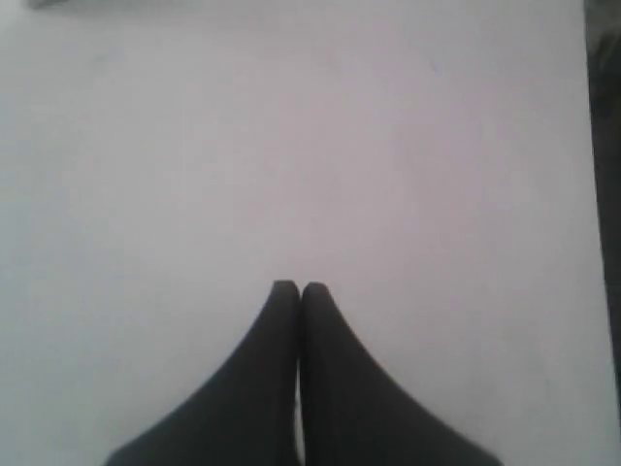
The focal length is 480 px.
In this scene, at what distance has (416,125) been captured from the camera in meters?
0.309

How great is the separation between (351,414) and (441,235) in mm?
240

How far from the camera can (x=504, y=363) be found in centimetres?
28.9

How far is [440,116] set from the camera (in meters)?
0.315

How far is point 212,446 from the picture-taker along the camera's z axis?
0.063m

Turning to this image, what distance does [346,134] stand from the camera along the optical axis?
0.298 m

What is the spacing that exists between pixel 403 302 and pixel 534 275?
0.090 meters

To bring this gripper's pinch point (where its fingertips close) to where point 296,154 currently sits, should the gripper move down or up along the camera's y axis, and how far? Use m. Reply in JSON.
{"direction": "up", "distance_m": 0.068}

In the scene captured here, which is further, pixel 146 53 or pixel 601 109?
pixel 601 109

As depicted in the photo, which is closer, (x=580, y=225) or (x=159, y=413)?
(x=159, y=413)

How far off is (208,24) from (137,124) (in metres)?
0.077

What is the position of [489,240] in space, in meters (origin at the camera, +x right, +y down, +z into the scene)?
(0.114, 0.018, 0.304)

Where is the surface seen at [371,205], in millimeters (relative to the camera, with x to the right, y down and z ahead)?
(38, -4, 292)

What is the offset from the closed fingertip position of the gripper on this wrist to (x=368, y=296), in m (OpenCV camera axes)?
(0.033, 0.016, 0.160)

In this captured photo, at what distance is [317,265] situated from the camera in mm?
279

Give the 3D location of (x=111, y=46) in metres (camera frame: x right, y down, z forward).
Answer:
(-0.114, -0.095, 0.278)

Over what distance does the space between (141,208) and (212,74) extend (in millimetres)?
90

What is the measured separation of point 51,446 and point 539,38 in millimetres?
389

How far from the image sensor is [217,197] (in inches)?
10.80

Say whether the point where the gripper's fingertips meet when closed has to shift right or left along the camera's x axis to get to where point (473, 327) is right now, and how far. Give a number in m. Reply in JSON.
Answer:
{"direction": "right", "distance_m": 0.097}

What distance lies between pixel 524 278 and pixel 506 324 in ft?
0.105

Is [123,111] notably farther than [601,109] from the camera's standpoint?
No

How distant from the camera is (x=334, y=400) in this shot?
0.076 m

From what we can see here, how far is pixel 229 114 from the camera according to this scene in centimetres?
28.5

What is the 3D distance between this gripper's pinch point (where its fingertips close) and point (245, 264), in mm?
156
